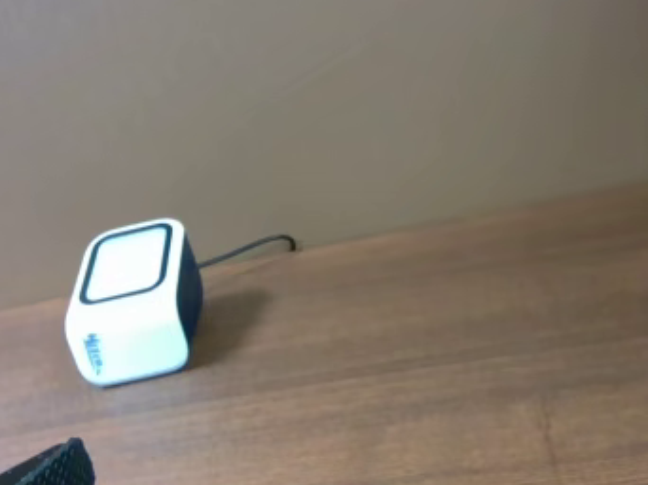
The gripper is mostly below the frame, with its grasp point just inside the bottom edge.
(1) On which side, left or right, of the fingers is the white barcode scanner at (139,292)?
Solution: Left
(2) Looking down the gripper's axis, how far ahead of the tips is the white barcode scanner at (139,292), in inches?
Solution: 13.4 in
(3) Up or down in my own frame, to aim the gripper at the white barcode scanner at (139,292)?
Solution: Down
